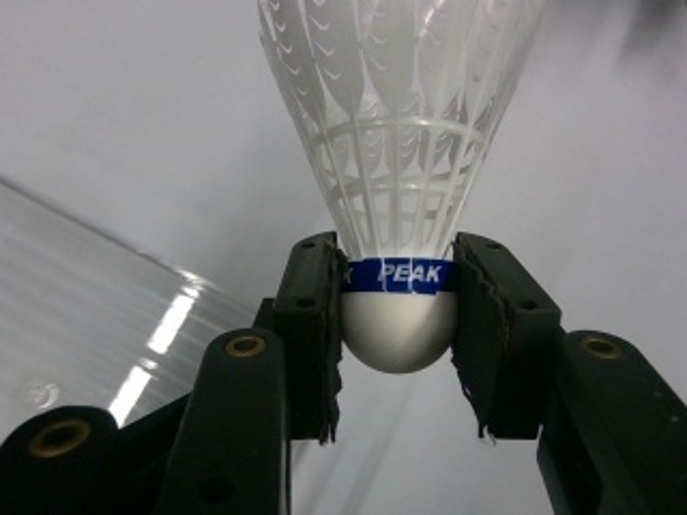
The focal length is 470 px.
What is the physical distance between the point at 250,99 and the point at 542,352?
254 millimetres

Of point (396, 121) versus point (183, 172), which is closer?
point (396, 121)

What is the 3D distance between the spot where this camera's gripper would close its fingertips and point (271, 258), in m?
0.151

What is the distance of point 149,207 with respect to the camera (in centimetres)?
26.2

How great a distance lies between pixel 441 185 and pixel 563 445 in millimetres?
47

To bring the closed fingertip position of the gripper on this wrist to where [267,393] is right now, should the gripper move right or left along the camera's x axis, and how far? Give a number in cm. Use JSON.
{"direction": "left", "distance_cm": 2.2}

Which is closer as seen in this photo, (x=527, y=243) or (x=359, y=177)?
(x=359, y=177)

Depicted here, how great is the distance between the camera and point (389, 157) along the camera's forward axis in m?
0.083

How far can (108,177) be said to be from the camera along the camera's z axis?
266 millimetres

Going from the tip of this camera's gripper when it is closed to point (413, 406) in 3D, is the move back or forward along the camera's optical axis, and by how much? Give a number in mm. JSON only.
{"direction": "forward", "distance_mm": 122}

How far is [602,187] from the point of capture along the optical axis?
0.907 feet

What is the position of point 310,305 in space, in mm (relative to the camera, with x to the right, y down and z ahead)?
(-6, 8, 79)

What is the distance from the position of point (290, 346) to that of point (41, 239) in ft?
0.769

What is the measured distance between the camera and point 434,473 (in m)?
0.226

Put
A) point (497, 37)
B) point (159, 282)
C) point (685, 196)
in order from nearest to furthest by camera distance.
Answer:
1. point (497, 37)
2. point (159, 282)
3. point (685, 196)

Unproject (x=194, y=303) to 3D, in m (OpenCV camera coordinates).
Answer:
(-0.079, 0.024, 0.247)

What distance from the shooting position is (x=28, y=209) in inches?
10.14

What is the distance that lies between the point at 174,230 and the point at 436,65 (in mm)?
211

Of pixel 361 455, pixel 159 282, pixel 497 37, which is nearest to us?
pixel 497 37

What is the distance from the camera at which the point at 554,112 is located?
291 mm

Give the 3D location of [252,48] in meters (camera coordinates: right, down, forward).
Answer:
(-0.058, -0.133, 0.296)

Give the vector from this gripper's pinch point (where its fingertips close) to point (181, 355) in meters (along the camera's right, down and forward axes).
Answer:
(-0.094, 0.042, 0.125)

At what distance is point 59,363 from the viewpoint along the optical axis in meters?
0.235

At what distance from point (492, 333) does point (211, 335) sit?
7.50 inches

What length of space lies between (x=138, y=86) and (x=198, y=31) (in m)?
0.054

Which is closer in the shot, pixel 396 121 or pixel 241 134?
pixel 396 121

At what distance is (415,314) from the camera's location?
0.089 metres
